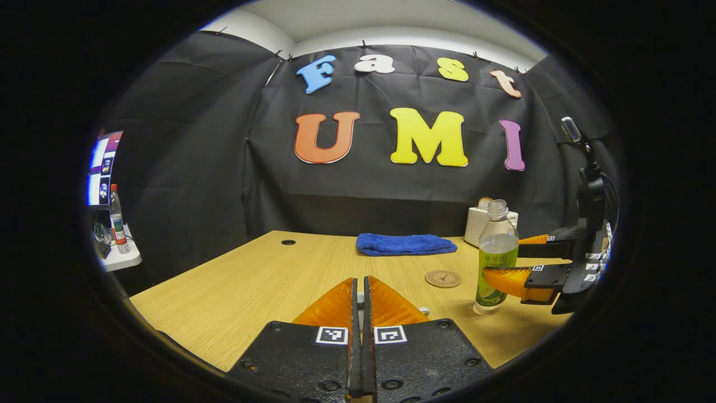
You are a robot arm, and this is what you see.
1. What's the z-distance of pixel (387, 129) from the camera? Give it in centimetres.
approximately 71.2 centimetres
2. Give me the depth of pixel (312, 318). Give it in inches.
approximately 3.3 inches
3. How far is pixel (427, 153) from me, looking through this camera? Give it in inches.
approximately 26.9 inches
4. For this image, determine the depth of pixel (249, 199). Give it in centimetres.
approximately 76.0 centimetres
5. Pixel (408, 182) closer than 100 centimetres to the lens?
yes
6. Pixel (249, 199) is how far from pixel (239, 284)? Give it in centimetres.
approximately 60.2 centimetres
